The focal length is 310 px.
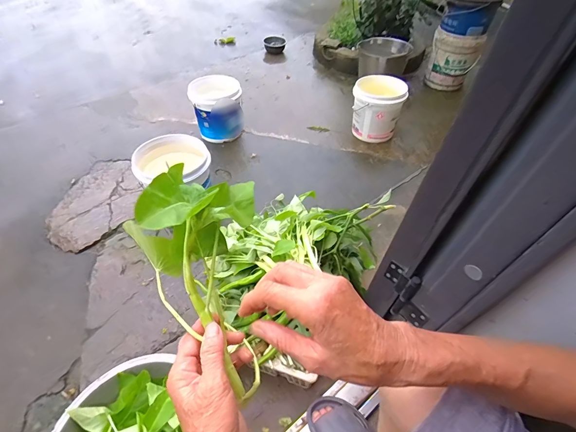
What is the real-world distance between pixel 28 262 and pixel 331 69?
77.90 inches

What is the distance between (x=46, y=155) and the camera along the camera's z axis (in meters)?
1.535

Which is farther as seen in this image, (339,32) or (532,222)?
(339,32)

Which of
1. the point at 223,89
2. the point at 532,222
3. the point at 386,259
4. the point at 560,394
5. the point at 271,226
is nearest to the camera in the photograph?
the point at 560,394

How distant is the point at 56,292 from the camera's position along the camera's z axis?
3.309 ft

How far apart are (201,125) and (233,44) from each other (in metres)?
1.206

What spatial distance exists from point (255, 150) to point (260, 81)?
2.479ft

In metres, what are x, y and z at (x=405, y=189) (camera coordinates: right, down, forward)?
(0.476, -0.107, 1.264)

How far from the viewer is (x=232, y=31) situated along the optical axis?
252.3cm

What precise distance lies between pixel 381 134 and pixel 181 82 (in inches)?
51.56

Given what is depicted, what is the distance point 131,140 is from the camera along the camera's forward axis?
1.637 m

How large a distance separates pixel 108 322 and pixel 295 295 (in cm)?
90.7

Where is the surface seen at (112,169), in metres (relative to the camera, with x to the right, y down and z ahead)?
(-0.818, -0.217, 1.459)

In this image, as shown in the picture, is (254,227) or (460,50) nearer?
(254,227)

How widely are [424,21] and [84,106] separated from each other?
2.122 metres

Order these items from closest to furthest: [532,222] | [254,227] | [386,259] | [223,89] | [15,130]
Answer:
[532,222], [386,259], [254,227], [223,89], [15,130]

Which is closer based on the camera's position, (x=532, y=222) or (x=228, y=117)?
(x=532, y=222)

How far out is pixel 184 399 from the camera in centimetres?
27.2

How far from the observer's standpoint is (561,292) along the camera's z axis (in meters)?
0.444

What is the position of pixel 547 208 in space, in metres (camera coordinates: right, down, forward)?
(0.346, -0.010, 0.417)

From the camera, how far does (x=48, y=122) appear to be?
5.615 ft

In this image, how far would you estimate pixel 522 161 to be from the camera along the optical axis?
1.615 feet

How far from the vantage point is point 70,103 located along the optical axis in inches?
73.53
